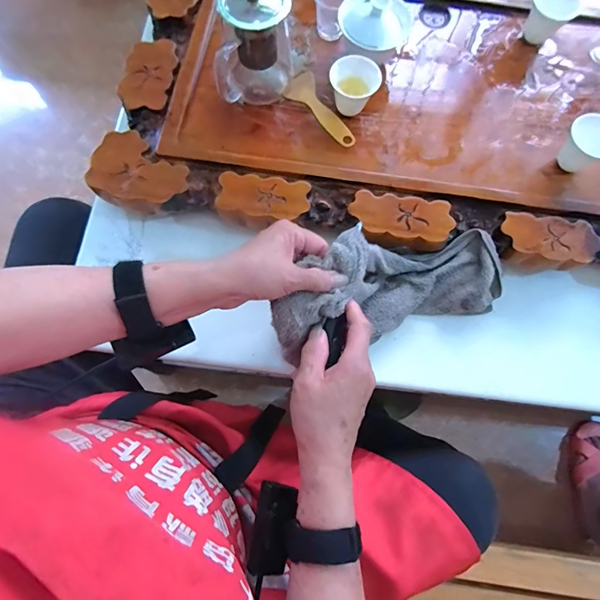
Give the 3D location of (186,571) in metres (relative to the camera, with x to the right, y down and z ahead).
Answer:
(-0.064, 0.154, 0.208)

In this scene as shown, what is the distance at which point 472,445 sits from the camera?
846mm

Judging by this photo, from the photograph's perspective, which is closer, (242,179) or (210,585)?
(210,585)

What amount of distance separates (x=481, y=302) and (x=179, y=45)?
51.8 cm

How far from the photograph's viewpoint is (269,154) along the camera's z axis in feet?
1.471

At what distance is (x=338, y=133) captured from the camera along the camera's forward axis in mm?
460

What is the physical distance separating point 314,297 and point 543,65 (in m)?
0.501

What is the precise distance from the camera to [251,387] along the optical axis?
2.738 ft

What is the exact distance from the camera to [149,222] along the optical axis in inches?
18.56

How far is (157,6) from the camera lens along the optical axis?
48.6 cm

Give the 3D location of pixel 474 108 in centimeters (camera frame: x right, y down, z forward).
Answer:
(23.2, -25.5, 48.9)

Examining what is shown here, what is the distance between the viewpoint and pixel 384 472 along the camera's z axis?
1.429ft

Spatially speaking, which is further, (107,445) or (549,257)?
(549,257)

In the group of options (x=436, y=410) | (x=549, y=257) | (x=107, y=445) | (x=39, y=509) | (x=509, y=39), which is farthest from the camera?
(x=436, y=410)

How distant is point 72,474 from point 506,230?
46.5 centimetres

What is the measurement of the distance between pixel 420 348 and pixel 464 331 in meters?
0.060

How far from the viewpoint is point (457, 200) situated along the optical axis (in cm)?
44.9

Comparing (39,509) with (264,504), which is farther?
(264,504)

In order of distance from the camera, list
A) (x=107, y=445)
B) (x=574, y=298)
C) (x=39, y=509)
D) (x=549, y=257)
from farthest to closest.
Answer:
(x=574, y=298) > (x=549, y=257) > (x=107, y=445) > (x=39, y=509)

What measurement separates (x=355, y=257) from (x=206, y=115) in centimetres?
27.5

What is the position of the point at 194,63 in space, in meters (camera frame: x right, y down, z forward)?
(-0.135, -0.302, 0.470)

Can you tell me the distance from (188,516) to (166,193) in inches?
12.94

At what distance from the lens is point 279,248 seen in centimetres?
31.5
